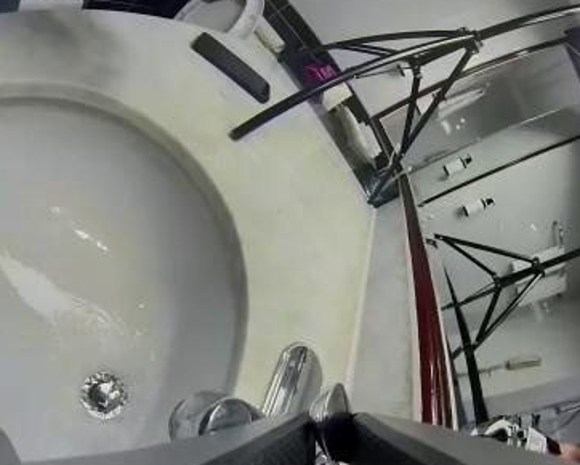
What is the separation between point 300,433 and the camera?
7.4 centimetres

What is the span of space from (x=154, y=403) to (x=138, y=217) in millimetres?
217

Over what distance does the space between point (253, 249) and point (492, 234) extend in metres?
1.415

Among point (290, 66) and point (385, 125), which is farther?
point (385, 125)

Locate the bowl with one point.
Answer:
(58, 258)

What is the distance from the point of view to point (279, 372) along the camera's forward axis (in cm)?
20.9

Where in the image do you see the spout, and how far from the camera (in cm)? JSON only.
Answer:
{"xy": [284, 384], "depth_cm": 20.4}

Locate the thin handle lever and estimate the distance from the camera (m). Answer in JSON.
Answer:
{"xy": [332, 411], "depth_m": 0.083}

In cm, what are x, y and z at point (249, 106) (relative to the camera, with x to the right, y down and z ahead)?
(-7.3, -21.8, 41.7)

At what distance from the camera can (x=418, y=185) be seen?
1224mm

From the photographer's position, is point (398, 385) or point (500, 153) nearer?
point (398, 385)

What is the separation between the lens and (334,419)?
81 millimetres

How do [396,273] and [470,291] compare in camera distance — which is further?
[470,291]

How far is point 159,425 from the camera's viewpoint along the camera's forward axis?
185 millimetres

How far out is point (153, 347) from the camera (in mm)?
269

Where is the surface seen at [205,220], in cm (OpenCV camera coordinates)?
(-9.6, -1.5, 28.0)

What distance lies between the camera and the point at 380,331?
1.045 feet

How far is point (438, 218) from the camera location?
1.188 metres

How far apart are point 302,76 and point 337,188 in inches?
21.80

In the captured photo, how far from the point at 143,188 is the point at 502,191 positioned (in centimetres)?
145.9
